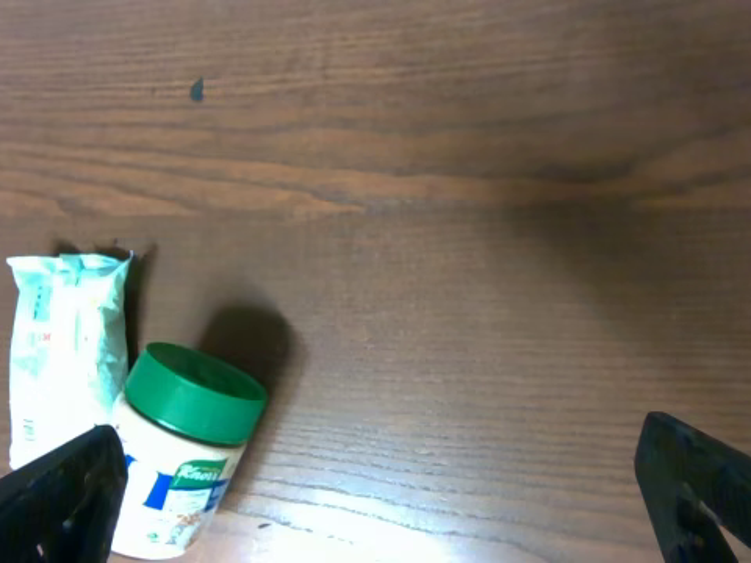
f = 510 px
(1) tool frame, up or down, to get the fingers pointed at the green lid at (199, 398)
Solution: down
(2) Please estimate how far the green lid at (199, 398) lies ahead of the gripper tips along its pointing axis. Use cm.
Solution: roughly 11.2cm
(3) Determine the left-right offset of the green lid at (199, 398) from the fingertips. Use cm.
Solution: 7.7cm left
